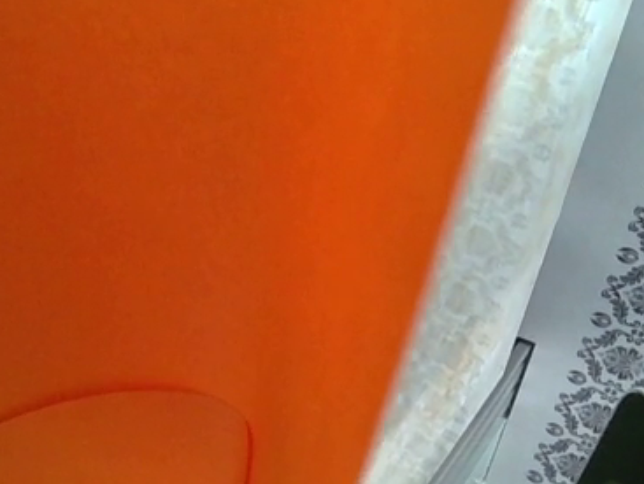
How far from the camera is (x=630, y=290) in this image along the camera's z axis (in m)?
0.575

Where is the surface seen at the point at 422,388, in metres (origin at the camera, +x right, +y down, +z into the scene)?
(0.043, 0.065, 0.308)

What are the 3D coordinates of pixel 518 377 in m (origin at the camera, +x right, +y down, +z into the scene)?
(0.175, 0.124, 0.643)

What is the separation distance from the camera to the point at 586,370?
614 millimetres

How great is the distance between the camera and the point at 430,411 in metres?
0.344

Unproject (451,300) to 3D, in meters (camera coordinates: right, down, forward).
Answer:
(0.053, 0.025, 0.294)

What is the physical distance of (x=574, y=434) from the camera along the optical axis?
637 millimetres

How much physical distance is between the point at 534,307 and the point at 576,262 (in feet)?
0.182

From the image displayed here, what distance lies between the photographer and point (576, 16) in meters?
0.306

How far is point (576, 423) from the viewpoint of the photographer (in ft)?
2.078

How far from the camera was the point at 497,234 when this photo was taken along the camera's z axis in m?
0.328

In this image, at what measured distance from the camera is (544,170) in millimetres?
371

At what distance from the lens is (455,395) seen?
387mm

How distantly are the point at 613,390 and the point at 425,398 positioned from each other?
0.349 m
